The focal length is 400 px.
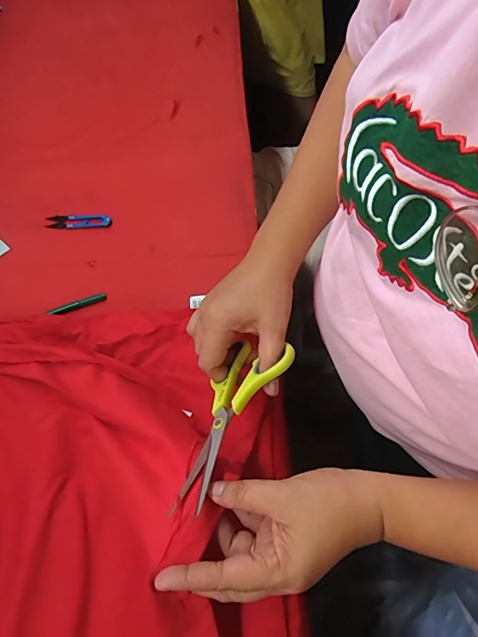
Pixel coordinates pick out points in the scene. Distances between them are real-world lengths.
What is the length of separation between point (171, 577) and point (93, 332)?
0.314m

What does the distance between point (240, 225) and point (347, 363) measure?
1.098ft

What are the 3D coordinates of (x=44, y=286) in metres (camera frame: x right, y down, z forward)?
(-0.281, -0.046, 0.576)

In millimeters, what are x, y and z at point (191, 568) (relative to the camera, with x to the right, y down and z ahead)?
(-34, 177, 283)

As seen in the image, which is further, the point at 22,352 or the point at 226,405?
the point at 22,352

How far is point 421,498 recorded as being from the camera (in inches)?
11.33

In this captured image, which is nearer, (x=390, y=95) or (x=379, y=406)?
(x=390, y=95)

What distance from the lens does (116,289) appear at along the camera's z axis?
576mm

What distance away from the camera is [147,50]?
1.036 m

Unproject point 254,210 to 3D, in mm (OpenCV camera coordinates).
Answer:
(26, -175, 644)

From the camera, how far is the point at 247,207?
0.649m

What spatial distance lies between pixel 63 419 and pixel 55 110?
1.882ft

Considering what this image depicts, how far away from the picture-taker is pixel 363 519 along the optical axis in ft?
0.927

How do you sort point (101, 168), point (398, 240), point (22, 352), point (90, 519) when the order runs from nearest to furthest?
1. point (398, 240)
2. point (90, 519)
3. point (22, 352)
4. point (101, 168)

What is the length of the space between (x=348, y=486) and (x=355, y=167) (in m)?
0.224

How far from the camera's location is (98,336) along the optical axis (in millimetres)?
507

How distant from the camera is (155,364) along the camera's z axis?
499 mm

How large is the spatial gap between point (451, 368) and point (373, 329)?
97 mm

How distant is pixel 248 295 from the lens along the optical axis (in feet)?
1.238

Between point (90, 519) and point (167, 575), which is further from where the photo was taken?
point (90, 519)

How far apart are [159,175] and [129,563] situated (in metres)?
0.576

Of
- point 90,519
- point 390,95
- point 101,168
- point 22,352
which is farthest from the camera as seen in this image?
point 101,168

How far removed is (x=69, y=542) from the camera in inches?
16.89
